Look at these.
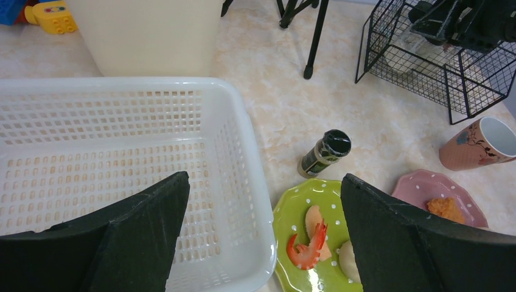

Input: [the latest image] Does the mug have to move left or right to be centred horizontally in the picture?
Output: left
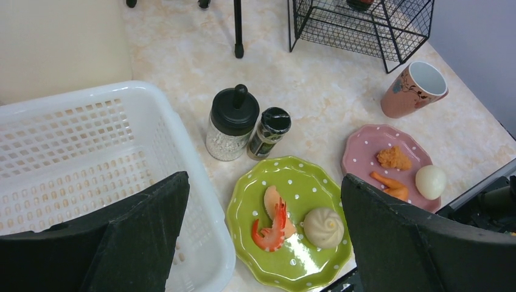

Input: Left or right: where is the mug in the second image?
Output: right
